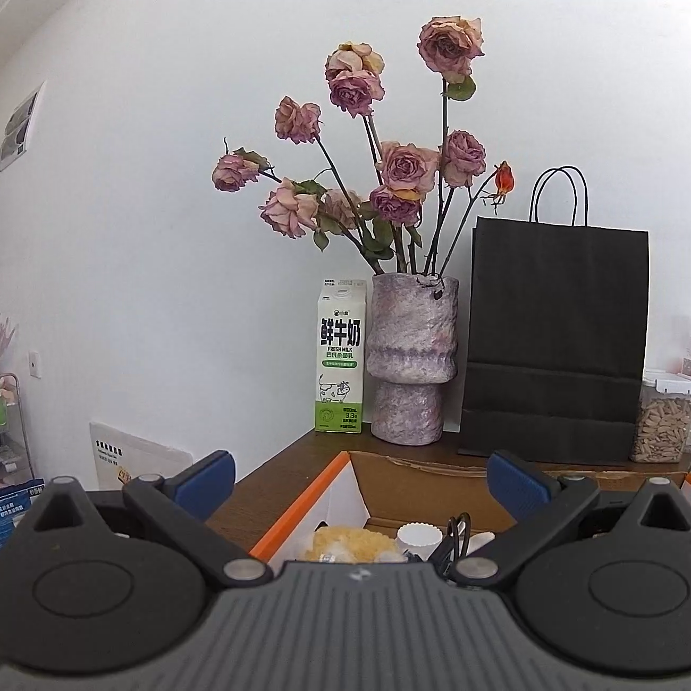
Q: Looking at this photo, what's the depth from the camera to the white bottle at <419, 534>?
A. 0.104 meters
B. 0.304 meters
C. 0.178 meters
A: B. 0.304 meters
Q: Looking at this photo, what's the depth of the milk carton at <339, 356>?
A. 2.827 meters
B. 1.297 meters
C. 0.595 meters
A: C. 0.595 meters
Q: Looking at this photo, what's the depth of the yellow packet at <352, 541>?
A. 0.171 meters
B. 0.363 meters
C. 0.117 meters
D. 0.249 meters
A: A. 0.171 meters
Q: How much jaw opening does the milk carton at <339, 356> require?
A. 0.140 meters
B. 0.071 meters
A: B. 0.071 meters
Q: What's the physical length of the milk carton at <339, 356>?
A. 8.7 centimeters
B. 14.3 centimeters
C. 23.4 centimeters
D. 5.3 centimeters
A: C. 23.4 centimeters
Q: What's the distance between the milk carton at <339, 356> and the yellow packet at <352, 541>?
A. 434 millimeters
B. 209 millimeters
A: A. 434 millimeters
